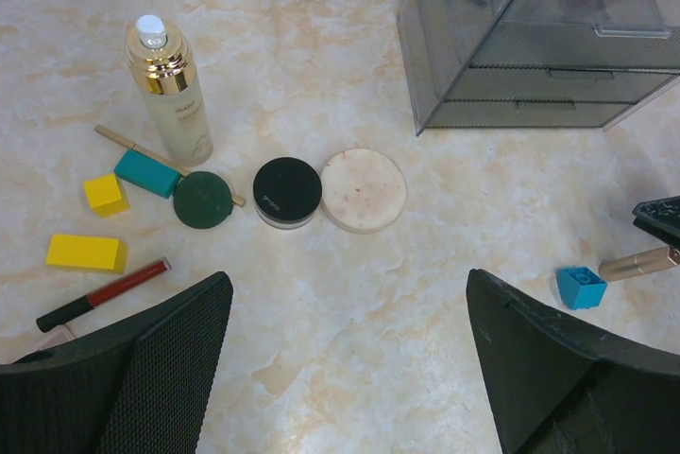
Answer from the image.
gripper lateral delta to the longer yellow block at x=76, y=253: Left 22 cm.
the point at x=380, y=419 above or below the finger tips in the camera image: Below.
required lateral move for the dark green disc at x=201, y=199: Left.
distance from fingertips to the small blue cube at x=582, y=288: 34 cm.
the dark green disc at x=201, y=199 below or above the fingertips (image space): Above.
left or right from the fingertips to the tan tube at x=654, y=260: Right.
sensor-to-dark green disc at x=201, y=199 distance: 37 cm.
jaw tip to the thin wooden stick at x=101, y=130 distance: 34 cm.
